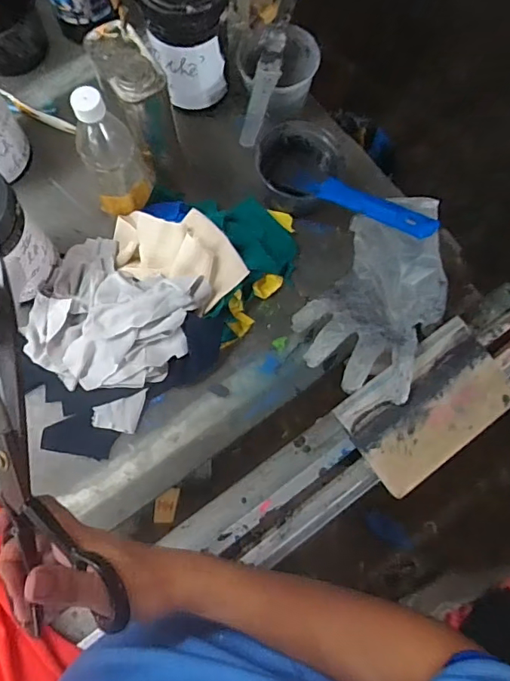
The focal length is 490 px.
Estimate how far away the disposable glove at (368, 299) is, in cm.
60.8
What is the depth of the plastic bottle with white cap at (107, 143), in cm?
56.3
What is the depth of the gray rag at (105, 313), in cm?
61.1
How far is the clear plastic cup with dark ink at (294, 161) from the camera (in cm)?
66.9
